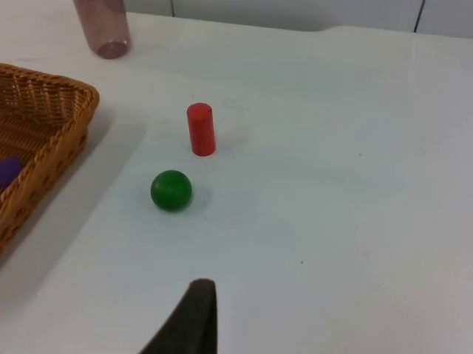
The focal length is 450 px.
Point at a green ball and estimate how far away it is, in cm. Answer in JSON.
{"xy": [171, 188], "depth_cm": 47.1}
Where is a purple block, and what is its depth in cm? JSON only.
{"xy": [15, 169], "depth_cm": 49.9}
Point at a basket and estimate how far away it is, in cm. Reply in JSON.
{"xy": [46, 110], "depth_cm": 57.5}
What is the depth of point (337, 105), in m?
0.602
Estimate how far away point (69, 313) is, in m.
0.420
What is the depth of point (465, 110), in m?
0.586
